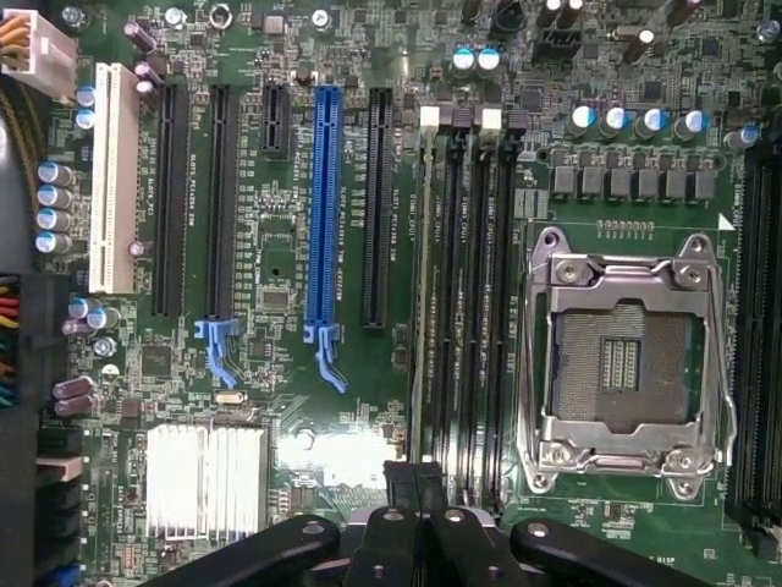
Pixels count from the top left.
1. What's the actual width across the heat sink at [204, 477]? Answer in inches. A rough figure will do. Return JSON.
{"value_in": 2}
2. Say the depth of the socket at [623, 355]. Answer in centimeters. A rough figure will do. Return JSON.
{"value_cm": 18}
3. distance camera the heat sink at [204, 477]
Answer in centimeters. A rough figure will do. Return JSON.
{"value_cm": 18}
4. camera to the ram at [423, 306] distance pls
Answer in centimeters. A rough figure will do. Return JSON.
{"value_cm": 19}
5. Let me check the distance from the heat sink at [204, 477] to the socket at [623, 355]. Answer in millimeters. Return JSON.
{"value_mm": 167}
